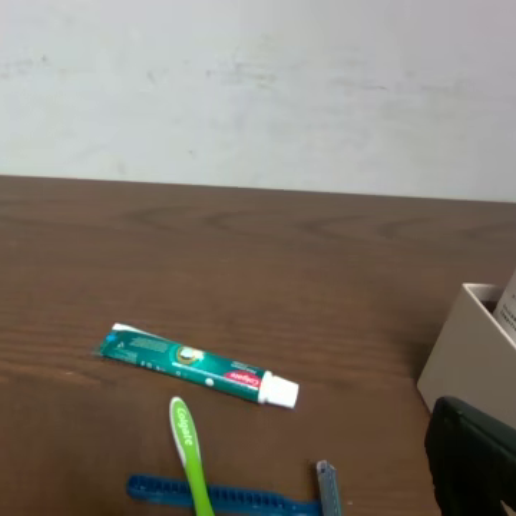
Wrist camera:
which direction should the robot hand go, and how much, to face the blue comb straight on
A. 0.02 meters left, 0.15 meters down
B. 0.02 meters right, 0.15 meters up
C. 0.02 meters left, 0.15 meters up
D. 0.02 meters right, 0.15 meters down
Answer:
A
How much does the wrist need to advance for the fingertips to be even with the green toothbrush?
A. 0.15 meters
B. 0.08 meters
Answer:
A
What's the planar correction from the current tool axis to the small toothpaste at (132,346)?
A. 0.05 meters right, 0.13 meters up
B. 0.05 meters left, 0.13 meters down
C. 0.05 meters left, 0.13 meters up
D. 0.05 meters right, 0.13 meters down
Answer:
B
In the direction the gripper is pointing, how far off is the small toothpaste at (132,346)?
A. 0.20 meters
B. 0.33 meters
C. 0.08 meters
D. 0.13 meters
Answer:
A
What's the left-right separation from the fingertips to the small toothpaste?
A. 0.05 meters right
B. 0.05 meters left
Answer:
B
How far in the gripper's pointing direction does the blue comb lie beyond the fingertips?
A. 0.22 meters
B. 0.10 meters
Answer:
B
